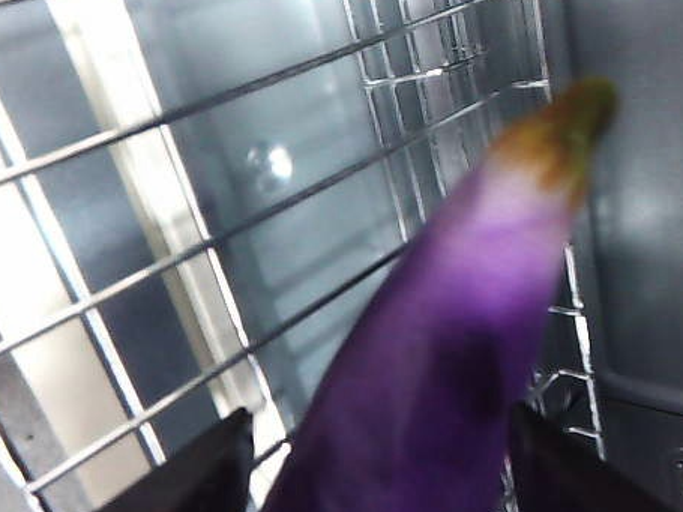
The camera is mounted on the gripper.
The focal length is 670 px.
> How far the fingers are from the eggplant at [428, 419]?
1.2 centimetres
